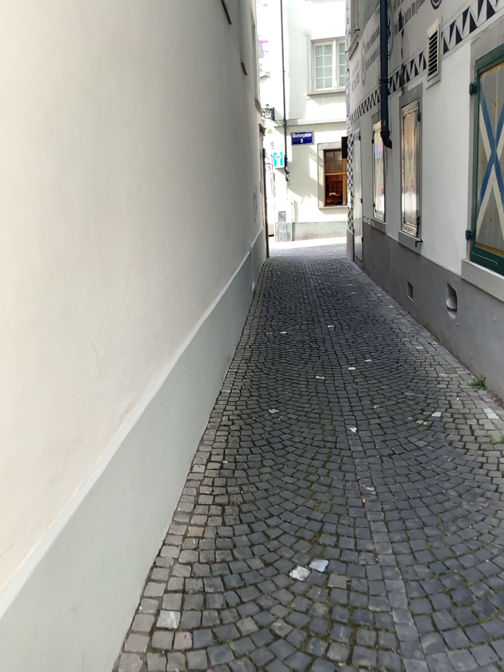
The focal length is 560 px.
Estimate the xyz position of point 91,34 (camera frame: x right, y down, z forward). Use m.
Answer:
(-0.54, -1.01, 1.90)

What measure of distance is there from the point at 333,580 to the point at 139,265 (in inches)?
62.3

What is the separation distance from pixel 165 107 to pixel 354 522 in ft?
7.79

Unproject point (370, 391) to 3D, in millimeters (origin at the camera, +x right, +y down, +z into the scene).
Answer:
(949, 498, 4430)

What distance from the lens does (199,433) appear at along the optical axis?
3.61m

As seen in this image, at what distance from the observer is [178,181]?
10.9ft

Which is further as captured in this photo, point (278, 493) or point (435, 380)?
point (435, 380)

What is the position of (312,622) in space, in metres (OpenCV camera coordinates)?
(0.23, 1.11, 2.10)

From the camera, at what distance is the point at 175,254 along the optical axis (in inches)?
127

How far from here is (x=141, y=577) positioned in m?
2.23

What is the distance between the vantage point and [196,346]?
3.65m

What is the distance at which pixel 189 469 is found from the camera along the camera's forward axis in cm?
321

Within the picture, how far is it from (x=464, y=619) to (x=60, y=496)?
155 centimetres

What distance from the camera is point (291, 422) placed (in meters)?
3.92

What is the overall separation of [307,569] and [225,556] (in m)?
0.36

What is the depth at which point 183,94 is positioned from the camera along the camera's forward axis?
3516mm

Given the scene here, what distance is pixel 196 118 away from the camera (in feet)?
13.3

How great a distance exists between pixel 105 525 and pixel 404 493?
1.70 metres

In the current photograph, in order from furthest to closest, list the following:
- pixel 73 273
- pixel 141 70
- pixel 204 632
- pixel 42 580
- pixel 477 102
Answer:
1. pixel 477 102
2. pixel 141 70
3. pixel 204 632
4. pixel 73 273
5. pixel 42 580

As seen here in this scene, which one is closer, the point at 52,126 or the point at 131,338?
the point at 52,126

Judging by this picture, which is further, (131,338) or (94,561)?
(131,338)

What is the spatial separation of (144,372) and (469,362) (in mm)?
3173

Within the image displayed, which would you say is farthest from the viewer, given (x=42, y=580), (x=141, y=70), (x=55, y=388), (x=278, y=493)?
(x=278, y=493)
